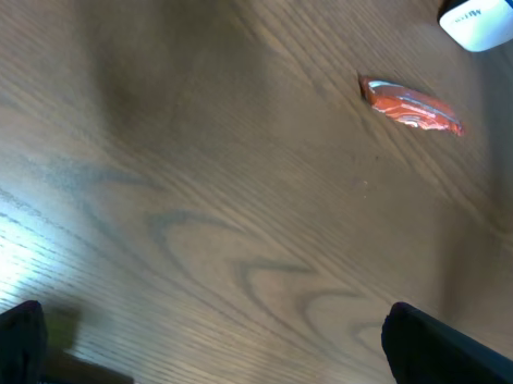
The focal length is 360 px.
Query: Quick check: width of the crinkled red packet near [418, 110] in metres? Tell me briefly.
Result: About 0.042 meters, judging by the image.
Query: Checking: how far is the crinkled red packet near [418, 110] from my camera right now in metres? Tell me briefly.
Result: Roughly 0.435 meters from the viewpoint.
